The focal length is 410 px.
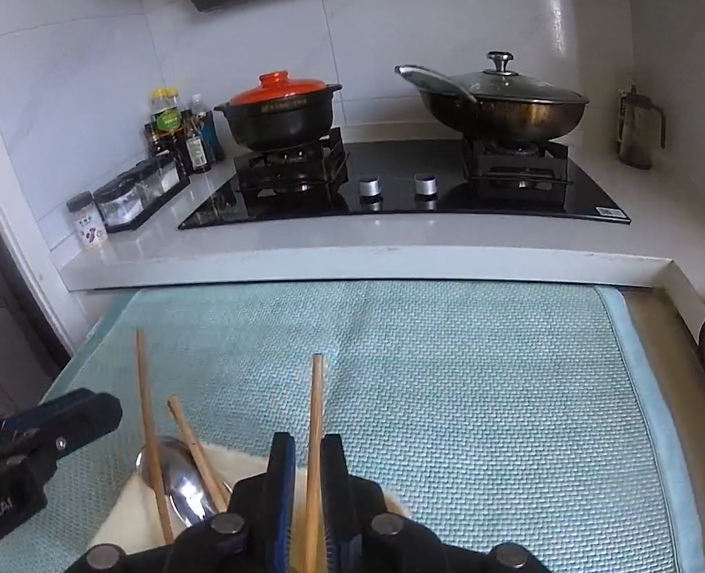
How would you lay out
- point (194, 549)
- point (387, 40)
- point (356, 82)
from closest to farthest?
point (194, 549), point (387, 40), point (356, 82)

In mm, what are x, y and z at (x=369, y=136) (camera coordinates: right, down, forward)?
(51, -382, 978)

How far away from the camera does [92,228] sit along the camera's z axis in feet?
2.124

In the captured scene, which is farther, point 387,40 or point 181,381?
point 387,40

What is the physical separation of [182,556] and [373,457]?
0.294 meters

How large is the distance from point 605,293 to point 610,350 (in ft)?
0.344

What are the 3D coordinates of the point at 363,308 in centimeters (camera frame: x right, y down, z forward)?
(1.4, 2.7, 49.9)

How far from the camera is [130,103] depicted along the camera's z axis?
82.5cm

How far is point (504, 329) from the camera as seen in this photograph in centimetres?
44.3

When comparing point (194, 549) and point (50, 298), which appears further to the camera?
point (50, 298)

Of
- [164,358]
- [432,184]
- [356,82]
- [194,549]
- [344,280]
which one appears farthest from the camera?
[356,82]

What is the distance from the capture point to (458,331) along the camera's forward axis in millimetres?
449

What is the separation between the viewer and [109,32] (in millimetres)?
708

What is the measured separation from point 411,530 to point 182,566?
0.151 feet

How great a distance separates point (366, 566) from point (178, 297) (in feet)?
1.897

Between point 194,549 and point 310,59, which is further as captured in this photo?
point 310,59

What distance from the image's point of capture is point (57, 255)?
2.052ft

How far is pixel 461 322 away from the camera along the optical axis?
0.460 meters

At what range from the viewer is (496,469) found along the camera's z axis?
305 millimetres

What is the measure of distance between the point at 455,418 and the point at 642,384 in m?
0.226

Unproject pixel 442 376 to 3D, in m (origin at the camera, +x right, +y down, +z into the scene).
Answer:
(0.095, 0.091, 0.404)

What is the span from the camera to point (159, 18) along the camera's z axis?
840 millimetres

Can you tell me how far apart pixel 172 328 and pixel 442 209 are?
16.70 inches
